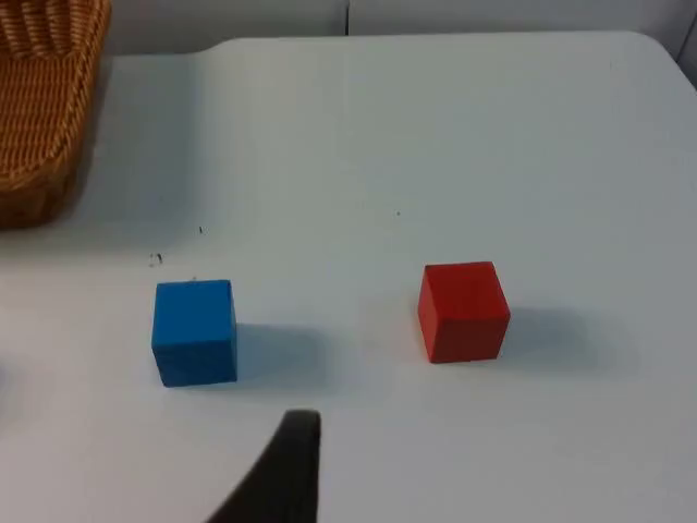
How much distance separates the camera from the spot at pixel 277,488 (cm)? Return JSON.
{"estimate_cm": 8.7}
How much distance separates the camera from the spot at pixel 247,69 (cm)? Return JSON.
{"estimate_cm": 70.3}
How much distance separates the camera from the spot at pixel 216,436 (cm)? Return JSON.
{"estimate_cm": 42.3}
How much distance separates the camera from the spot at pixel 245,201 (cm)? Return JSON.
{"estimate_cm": 56.9}
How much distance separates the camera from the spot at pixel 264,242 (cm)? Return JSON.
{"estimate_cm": 53.7}
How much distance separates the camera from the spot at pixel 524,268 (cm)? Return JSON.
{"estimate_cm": 52.5}
